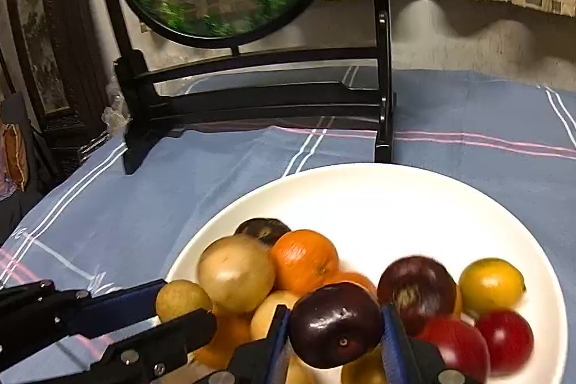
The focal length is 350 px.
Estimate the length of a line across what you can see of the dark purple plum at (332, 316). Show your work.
Real span: about 2.7 cm
Endpoints: (321, 287), (350, 363)
Apparent span = sqrt((350 - 321)^2 + (363 - 287)^2) = 81 px
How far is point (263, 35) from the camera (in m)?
0.329
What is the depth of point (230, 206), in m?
0.264
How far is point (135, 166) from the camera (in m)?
0.406
